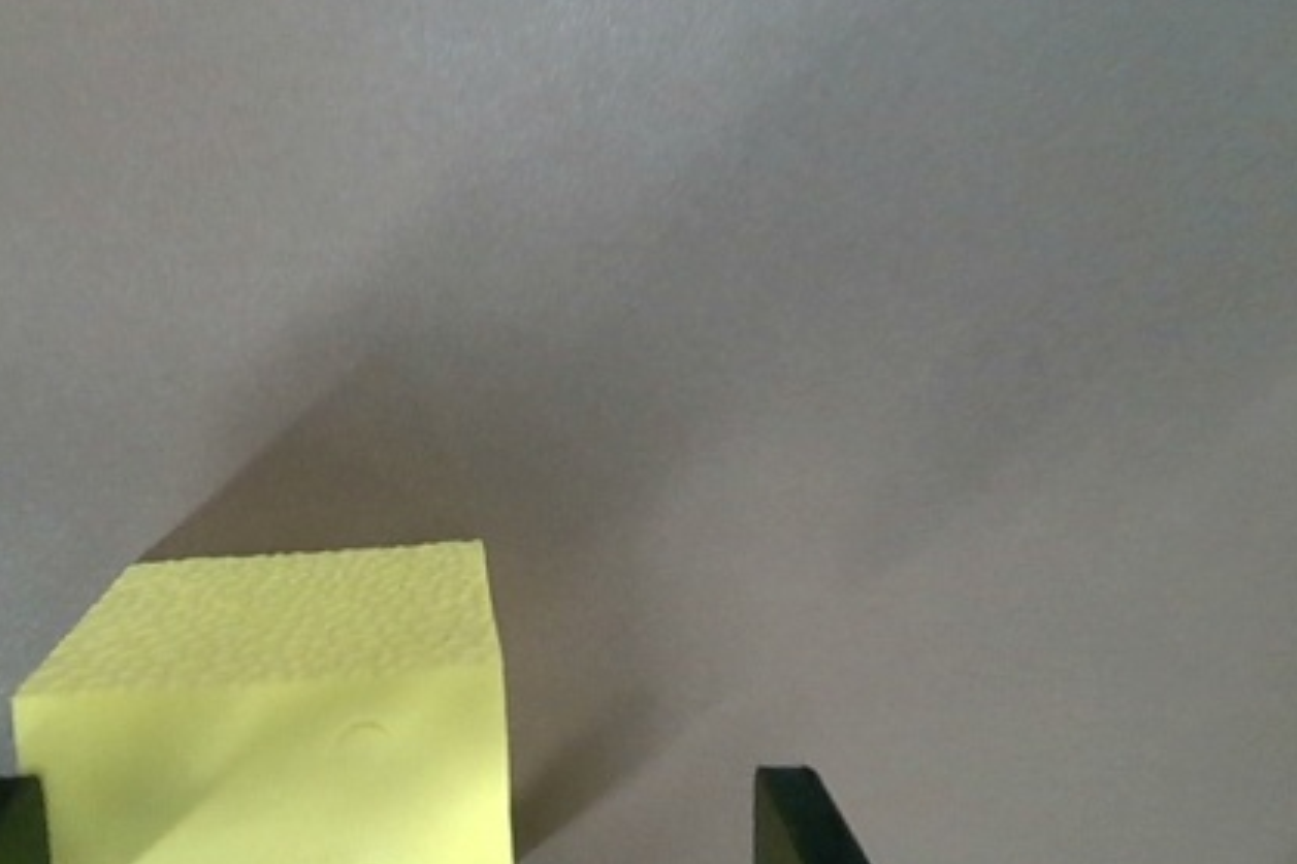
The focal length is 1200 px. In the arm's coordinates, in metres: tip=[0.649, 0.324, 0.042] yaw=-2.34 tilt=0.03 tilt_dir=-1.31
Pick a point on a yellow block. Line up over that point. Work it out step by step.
Yellow block: at (283, 837)
Spot straight below the gripper: (401, 794)
Gap right in the picture ≈ -0.015 m
Gap up in the picture ≈ 0.002 m
Picture right, in the arm's axes = (cos(yaw), sin(yaw)) = (cos(-2.34), sin(-2.34)) = (-0.696, -0.718)
Picture up, in the arm's axes = (-sin(yaw), cos(yaw)) = (0.718, -0.696)
Move = gap right · picture right + gap up · picture up = -0.015 · (-0.696, -0.718) + 0.002 · (0.718, -0.696) = (0.012, 0.009) m
Target = tip + move = (0.649, 0.324) + (0.012, 0.009) = (0.661, 0.333) m
Length of the move = √(0.012² + 0.009²) = 0.015 m
Already lined up (within 0.02 m)? 0.015 < 0.02, so yes
